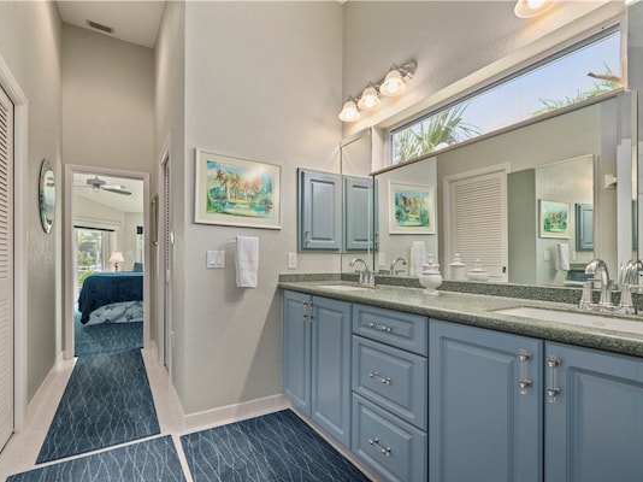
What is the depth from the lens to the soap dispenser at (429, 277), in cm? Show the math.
Edges: (426, 261), (437, 295)
Real size across the line of sight ≈ 21.0 cm
Size in pixels = sqrt((437 - 426)^2 + (295 - 261)^2) = 36 px
Focal length ≈ 330 px
Distance from the camera = focal length * real size / size in pixels = 330 * 21.0 / 36 = 192.5 cm
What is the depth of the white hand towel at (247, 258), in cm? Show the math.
Edges: (247, 236), (245, 287)
Real size across the line of sight ≈ 34.9 cm
Size in pixels = sqrt((247 - 245)^2 + (287 - 236)^2) = 51 px
Distance from the camera = focal length * real size / size in pixels = 330 * 34.9 / 51 = 225.8 cm
